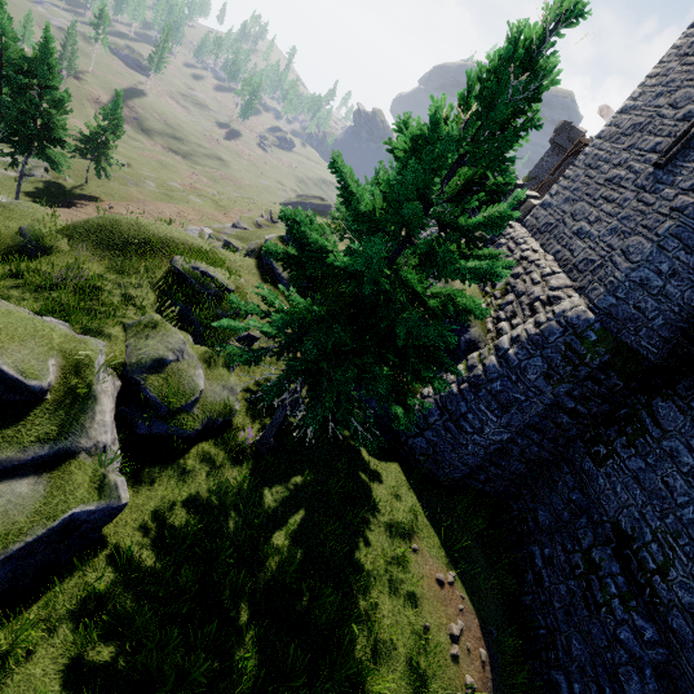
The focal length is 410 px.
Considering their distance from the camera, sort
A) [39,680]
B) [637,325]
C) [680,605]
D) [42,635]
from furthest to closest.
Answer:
1. [637,325]
2. [680,605]
3. [42,635]
4. [39,680]

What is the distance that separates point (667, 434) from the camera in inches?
514

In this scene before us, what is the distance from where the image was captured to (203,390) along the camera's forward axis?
12.6 metres

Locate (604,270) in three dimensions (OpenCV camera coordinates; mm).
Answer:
(8903, -2667, 13848)

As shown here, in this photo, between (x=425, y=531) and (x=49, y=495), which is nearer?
(x=49, y=495)

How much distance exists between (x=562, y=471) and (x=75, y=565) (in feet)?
50.2

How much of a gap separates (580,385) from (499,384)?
304 cm

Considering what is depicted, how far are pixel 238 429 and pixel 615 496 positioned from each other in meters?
12.5

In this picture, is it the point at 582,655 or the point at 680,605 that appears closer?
the point at 680,605

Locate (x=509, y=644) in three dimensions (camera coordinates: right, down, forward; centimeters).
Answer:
(479, 864, 1252)

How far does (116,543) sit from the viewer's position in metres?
9.25

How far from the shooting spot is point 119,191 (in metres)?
45.8

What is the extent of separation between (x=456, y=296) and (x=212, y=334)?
8.99 meters

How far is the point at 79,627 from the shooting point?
7.87m

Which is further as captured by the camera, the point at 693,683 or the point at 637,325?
the point at 637,325

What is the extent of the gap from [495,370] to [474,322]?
2.78 m

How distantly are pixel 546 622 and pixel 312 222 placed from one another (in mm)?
14003

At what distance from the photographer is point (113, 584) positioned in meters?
8.59

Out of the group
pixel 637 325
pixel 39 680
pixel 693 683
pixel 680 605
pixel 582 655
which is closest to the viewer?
pixel 39 680

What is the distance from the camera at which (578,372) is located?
13.6 meters

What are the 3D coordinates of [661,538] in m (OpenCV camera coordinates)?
(9.18, 5.54, 12.13)

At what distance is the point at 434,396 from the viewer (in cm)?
1539

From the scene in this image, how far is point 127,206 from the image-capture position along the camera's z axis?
41673 millimetres
